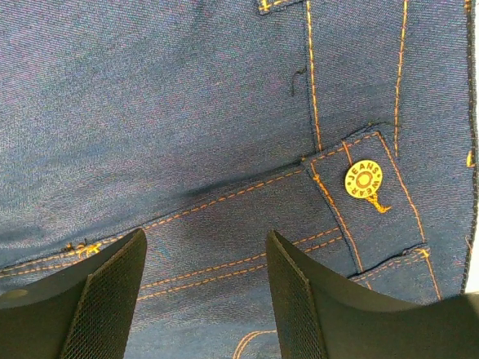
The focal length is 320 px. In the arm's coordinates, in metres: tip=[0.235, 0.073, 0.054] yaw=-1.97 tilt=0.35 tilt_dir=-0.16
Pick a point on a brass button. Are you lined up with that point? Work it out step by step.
Brass button: pixel (363, 178)
Spot straight below the gripper: (212, 198)
Error right in the image: about 0.078 m
Error up in the image: about 0.018 m
Image right, in the arm's axes = (cos(yaw), sin(yaw)) = (cos(-1.97), sin(-1.97)) = (-0.389, -0.921)
Image up, in the arm's axes = (-sin(yaw), cos(yaw)) = (0.921, -0.389)
Move = error right * image right + error up * image up = 0.078 * (-0.389, -0.921) + 0.018 * (0.921, -0.389) = (-0.014, -0.079) m
Goal = tip + move = (0.235, 0.073) + (-0.014, -0.079) = (0.221, -0.006) m
Distance to move = sqrt((-0.014)^2 + (-0.079)^2) = 0.080 m
Lined up (within 0.02 m)? 0.080 >= 0.02, so no
